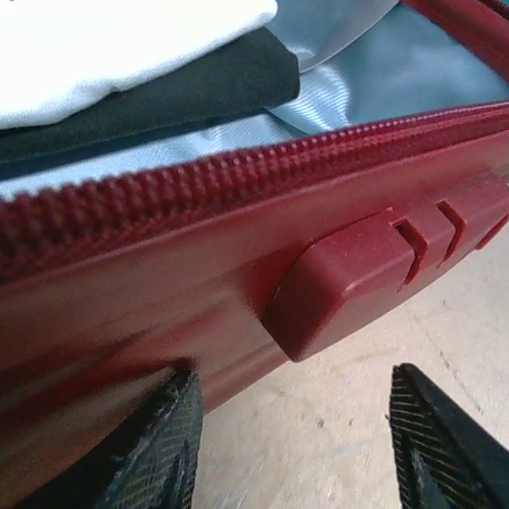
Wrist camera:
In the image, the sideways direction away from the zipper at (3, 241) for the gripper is right.
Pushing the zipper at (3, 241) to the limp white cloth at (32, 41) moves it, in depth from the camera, farther
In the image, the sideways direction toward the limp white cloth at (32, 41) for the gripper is left.
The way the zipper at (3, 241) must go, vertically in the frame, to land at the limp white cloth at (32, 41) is up.
